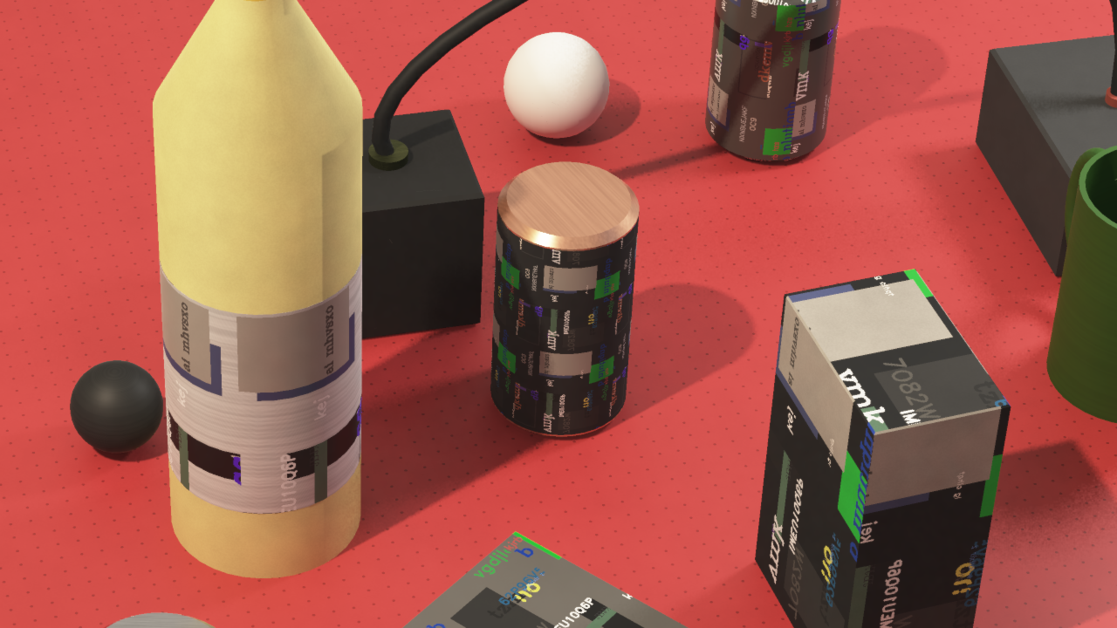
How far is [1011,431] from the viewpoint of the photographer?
1.571 metres

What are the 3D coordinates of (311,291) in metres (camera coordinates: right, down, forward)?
(-0.105, -0.009, 1.374)

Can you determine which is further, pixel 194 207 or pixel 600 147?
pixel 600 147

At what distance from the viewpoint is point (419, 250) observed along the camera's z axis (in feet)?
5.172

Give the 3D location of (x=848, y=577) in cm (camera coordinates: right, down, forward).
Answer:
(12.4, 11.3, 138.1)

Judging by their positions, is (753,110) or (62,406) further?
(753,110)

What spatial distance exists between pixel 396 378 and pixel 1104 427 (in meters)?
0.347

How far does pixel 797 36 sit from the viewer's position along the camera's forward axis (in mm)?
1676

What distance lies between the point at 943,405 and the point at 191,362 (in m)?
0.326

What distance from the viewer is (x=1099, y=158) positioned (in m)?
1.557

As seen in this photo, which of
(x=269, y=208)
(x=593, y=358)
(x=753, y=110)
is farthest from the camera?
(x=753, y=110)

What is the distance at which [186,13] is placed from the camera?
1.821 m

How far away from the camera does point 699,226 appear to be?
5.537 ft

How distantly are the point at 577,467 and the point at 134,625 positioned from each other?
0.323m

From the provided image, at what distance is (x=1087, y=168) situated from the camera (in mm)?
1550

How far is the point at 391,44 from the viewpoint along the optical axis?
1805mm

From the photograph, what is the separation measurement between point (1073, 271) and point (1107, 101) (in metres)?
0.156
